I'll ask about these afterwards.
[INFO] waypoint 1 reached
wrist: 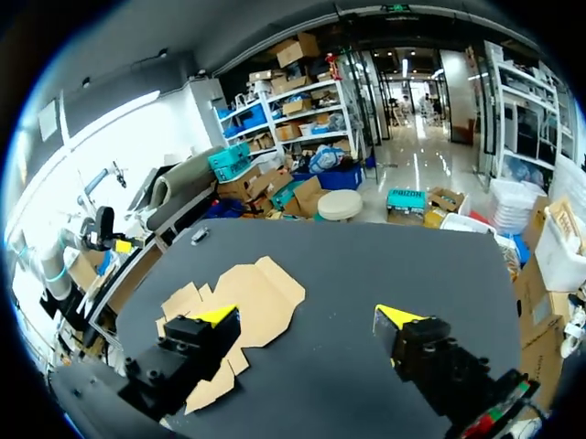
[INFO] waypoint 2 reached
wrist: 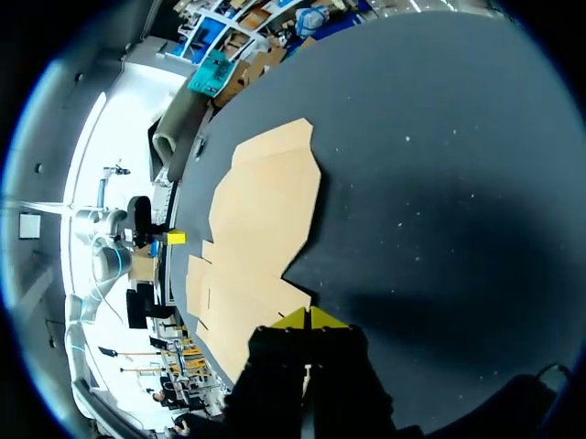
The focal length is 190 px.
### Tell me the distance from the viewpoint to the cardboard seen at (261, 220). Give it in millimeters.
227

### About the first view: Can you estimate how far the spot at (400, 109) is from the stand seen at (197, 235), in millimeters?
6215

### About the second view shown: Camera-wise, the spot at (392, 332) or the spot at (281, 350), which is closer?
spot at (281, 350)

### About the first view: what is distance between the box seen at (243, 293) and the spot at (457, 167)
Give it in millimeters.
3426

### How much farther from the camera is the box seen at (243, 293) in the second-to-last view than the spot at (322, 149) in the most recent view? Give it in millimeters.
249

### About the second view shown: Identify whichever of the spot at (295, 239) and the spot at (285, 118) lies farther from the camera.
spot at (285, 118)

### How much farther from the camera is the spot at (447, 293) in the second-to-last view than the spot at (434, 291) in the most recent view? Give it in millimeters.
182

